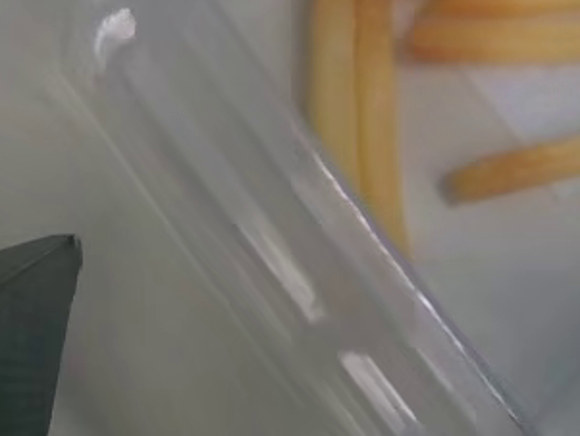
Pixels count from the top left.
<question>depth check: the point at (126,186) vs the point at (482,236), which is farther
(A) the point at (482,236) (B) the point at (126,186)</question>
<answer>A</answer>
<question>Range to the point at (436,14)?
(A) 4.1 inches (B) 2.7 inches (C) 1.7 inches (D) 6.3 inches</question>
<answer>D</answer>
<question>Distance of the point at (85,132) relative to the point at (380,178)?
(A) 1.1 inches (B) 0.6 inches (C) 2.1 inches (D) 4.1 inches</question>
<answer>C</answer>
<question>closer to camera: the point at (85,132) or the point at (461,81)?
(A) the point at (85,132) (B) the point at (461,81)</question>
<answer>A</answer>
